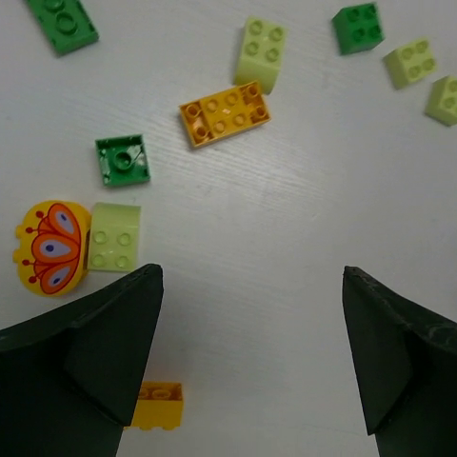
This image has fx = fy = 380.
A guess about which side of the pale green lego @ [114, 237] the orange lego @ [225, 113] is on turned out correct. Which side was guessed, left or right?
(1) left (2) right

2

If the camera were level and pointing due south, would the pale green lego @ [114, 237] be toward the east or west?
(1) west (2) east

2

